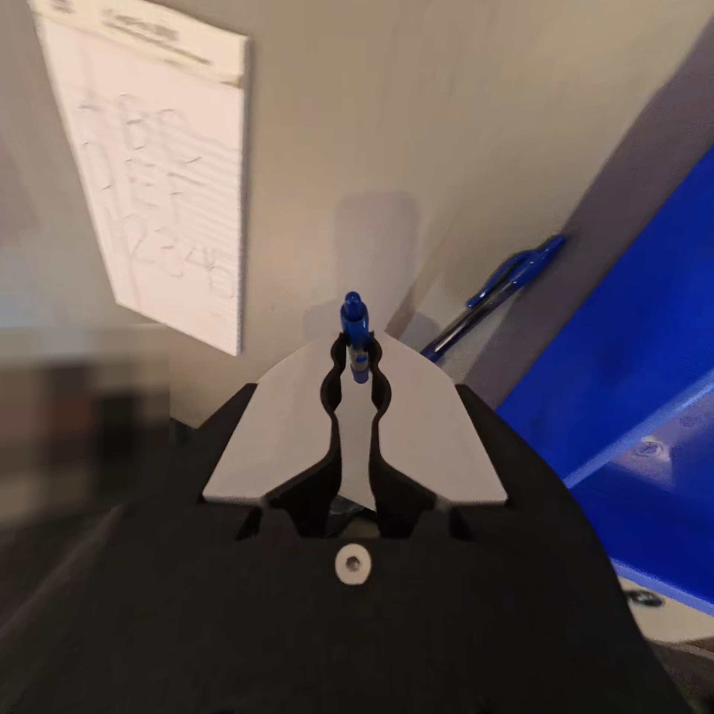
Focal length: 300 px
Can you see whether pixel 219,708 or pixel 427,347 is farther from the camera?
Answer: pixel 427,347
How much distance separates the camera from pixel 393,107?
Answer: 14.3 centimetres
How far apart are pixel 393,107 and pixel 427,347 in real space, point to point?
Answer: 13.1 centimetres
closer to camera: pixel 423,392 or pixel 646,260?
Answer: pixel 423,392
Depth estimate for pixel 13,666, please.
Answer: 25.5 centimetres
From where this photo was taken, how far away is pixel 515,198?
Answer: 14.8 centimetres
Measure pixel 646,260 to pixel 515,198, straight line.
Answer: 6.1 centimetres
